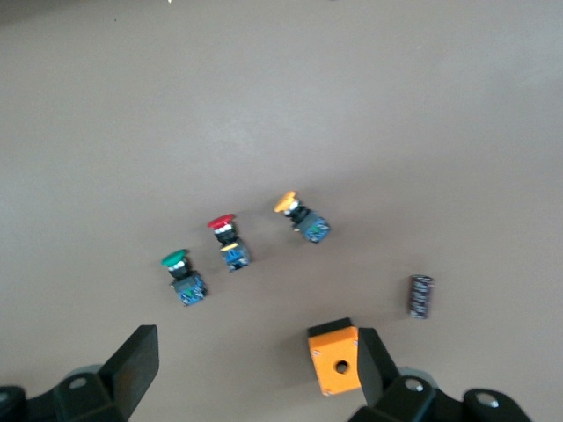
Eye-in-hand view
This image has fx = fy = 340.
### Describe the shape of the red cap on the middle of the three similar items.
The red cap is round and flat, like a disc.

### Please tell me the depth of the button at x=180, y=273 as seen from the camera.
506 mm

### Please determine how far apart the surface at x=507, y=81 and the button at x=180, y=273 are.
556 mm

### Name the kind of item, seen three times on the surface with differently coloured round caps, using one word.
Buttons

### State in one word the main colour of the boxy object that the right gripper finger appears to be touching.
Orange

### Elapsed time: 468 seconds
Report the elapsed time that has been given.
The elapsed time is 468 seconds.

